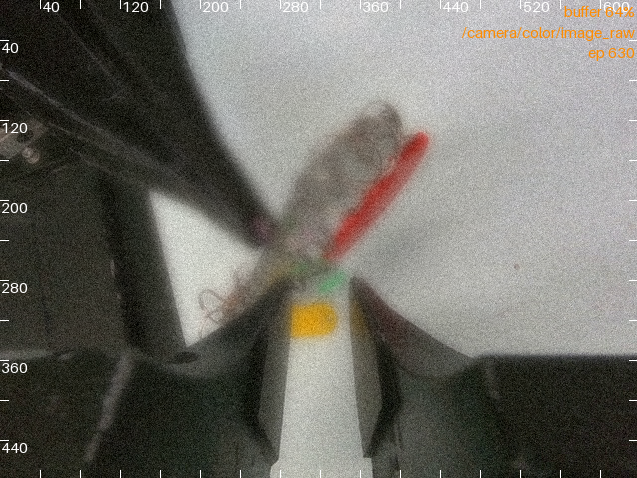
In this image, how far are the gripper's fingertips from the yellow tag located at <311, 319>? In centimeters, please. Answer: 13.7 centimetres
